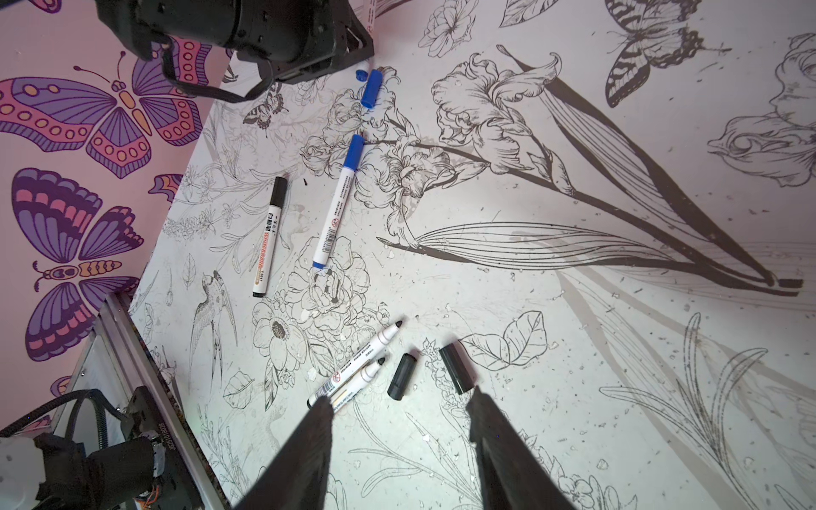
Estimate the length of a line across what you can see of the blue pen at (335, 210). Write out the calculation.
True size ≈ 13.7 cm
Edge pixels: (318, 267), (360, 135)
Size in the image = √((360 − 318)² + (267 − 135)²) = 139 px
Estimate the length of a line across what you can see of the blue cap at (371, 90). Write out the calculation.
True size ≈ 4.0 cm
Edge pixels: (366, 107), (378, 70)
Size in the image = √((378 − 366)² + (107 − 70)²) = 39 px
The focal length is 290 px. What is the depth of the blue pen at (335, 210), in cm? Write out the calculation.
Depth = focal length × true size ÷ size in the image = 290 × 13.7 ÷ 139 = 28.6 cm
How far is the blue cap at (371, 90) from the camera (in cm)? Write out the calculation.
Depth = focal length × true size ÷ size in the image = 290 × 4.0 ÷ 39 = 29.7 cm
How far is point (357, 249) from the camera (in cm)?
29.4
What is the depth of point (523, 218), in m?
0.226
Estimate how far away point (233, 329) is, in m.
0.364
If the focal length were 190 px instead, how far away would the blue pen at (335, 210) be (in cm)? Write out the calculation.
Depth = focal length × true size ÷ size in the image = 190 × 13.7 ÷ 139 = 18.7 cm
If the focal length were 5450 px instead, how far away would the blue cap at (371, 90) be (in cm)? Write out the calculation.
Depth = focal length × true size ÷ size in the image = 5450 × 4.0 ÷ 39 = 559.0 cm
